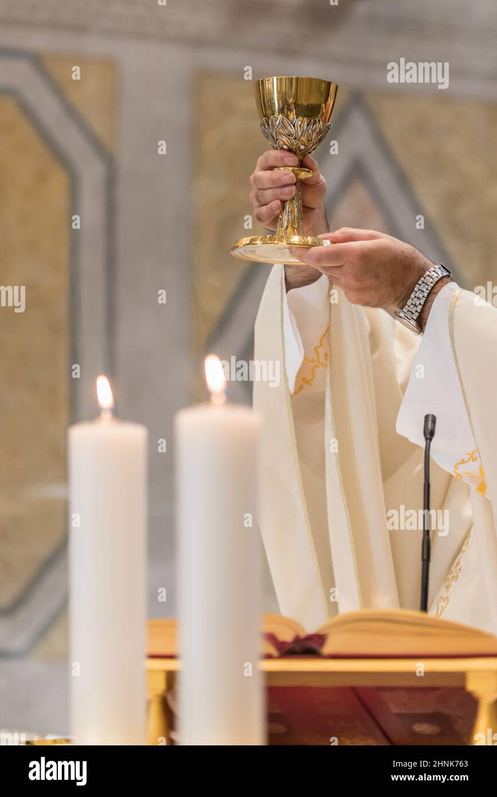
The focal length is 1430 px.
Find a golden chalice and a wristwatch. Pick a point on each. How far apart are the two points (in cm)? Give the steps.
Golden chalice: at (294, 135), depth ~ 163.1 cm
Wristwatch: at (419, 297), depth ~ 160.7 cm
Difference in the image plane ~ 23.4 cm
Depth difference = 163.1 - 160.7 = 2.4 cm
Straight-line distance = sqrt(difference in the image plane**2 + depth difference**2) = sqrt(23.4**2 + 2.4**2) = 23.5 cm
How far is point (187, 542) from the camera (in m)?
0.93
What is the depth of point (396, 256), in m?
1.57
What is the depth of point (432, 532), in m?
1.97
